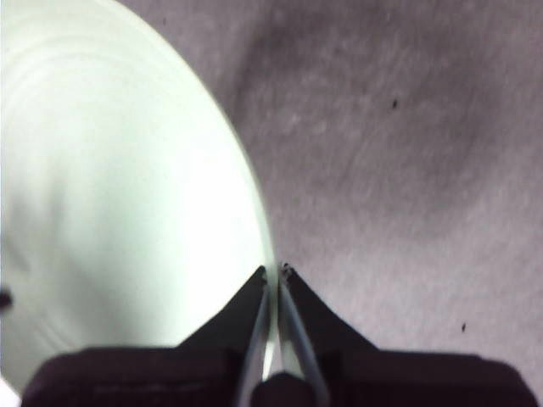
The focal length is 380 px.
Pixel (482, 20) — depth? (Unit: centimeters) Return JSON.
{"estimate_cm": 25.0}
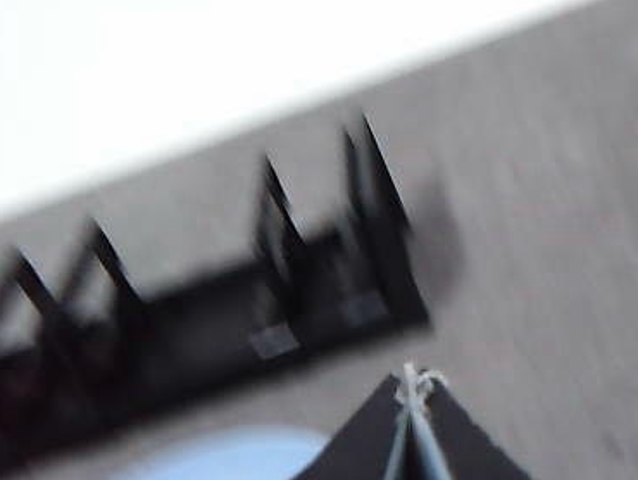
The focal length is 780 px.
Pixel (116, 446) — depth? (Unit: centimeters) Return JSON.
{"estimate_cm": 43.2}
